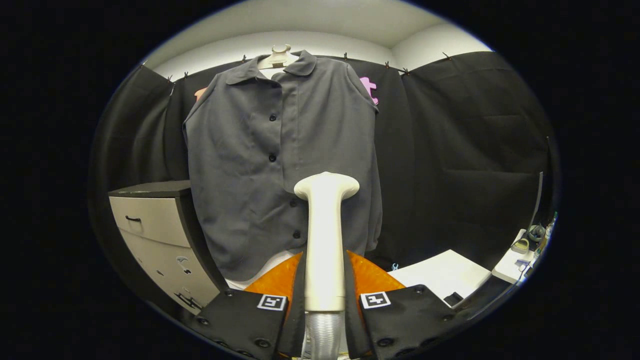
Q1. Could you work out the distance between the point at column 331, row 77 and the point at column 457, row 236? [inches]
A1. I get 49 in.

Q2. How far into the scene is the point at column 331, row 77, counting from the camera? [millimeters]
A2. Close to 331 mm.

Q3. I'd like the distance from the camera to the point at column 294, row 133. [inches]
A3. Maybe 12 in.

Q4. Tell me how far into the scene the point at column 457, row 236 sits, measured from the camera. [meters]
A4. It's roughly 0.81 m from the lens.

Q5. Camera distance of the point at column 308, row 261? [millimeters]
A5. Close to 110 mm.

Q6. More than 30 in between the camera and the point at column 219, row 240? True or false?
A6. False

